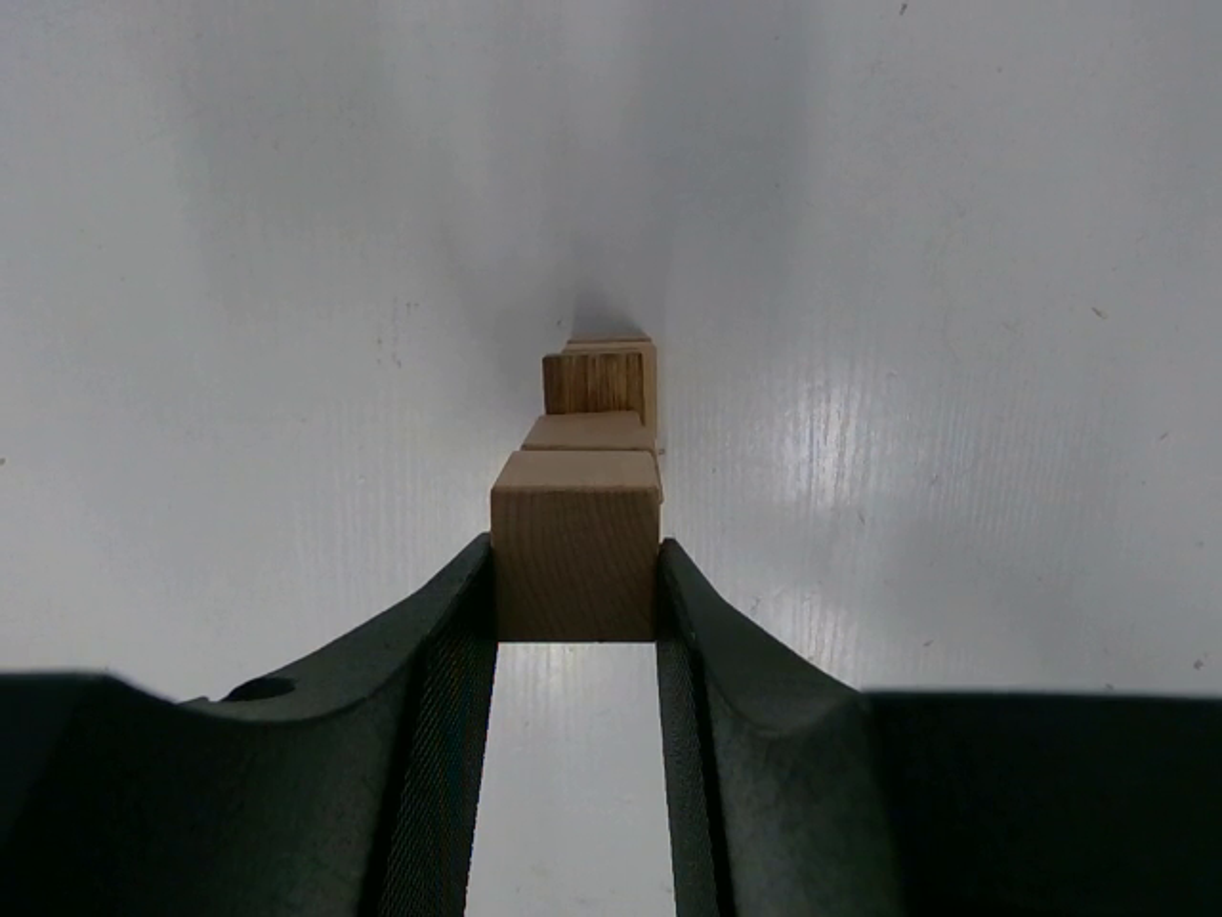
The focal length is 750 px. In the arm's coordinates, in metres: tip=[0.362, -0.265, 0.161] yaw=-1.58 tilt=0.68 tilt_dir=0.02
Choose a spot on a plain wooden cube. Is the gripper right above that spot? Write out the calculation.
Plain wooden cube: pixel (575, 514)
Where the gripper would land: (578, 552)
Offset right in the image ~ 0.001 m
Offset up in the image ~ 0.011 m
Image right, in the arm's axes = (cos(yaw), sin(yaw)) = (cos(-1.58), sin(-1.58)) = (-0.009, -1.000)
Image up, in the arm's axes = (-sin(yaw), cos(yaw)) = (1.000, -0.009)
Move = offset right * image right + offset up * image up = 0.001 * (-0.009, -1.000) + 0.011 * (1.000, -0.009) = (0.011, -0.001) m
Target = tip + move = (0.362, -0.265) + (0.011, -0.001) = (0.373, -0.266) m
Length of the move = sqrt(0.011**2 + (-0.001)**2) = 0.011 m
Lined up (within 0.02 m)? 0.011 < 0.02, so yes
